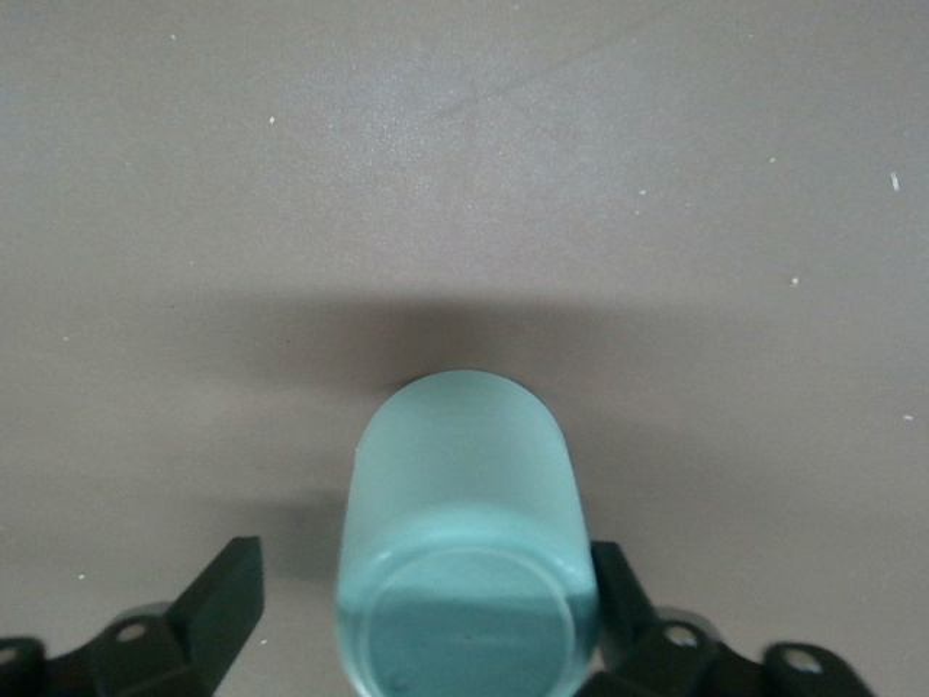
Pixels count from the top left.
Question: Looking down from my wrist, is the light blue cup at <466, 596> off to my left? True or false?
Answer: False.

